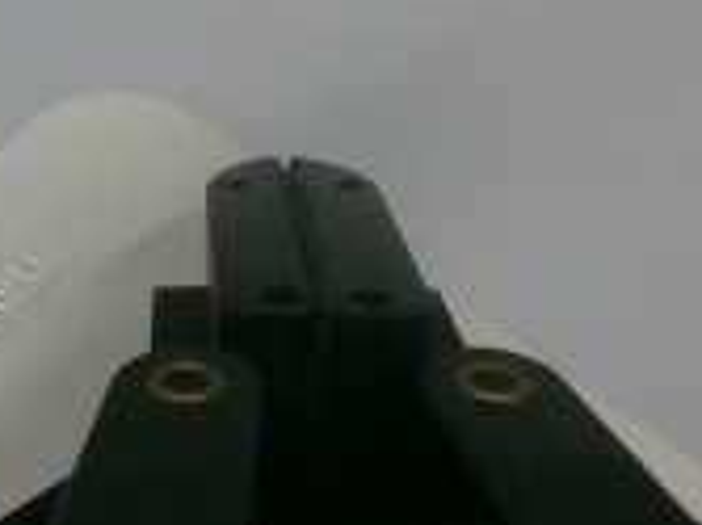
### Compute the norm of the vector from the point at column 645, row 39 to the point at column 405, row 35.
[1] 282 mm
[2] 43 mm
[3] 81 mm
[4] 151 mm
[2]

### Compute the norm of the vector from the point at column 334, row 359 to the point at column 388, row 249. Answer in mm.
17 mm.

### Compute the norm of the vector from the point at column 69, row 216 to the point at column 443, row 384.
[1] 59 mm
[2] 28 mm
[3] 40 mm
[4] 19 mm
[1]

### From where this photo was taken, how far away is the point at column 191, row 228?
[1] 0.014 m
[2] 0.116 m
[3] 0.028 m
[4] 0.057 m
[2]

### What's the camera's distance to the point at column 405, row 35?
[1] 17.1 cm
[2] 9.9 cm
[1]

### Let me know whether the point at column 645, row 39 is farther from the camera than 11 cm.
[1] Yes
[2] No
[1]

